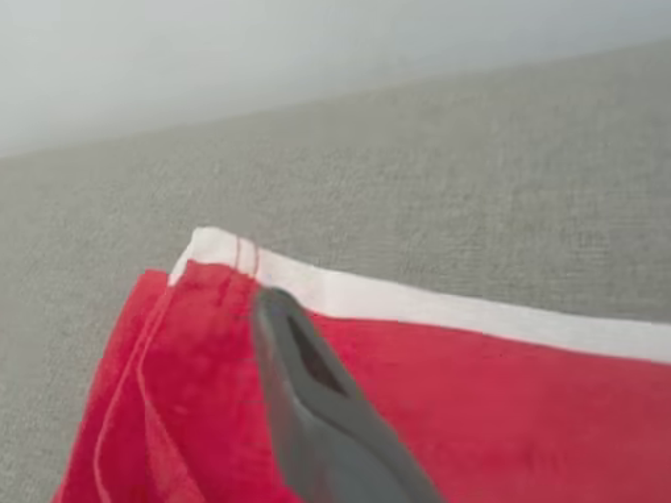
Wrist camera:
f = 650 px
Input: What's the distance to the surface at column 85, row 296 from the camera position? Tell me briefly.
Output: Approximately 0.305 m.
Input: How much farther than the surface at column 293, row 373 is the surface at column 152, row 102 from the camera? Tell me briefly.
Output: 0.452 m more distance.
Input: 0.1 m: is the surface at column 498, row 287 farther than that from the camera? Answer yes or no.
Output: Yes.
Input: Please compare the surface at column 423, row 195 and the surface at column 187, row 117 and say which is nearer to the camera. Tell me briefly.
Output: the surface at column 423, row 195
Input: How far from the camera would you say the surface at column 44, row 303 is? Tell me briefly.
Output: 0.312 m, roughly.
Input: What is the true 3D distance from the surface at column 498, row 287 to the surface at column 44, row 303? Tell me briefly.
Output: Straight line: 0.216 m.
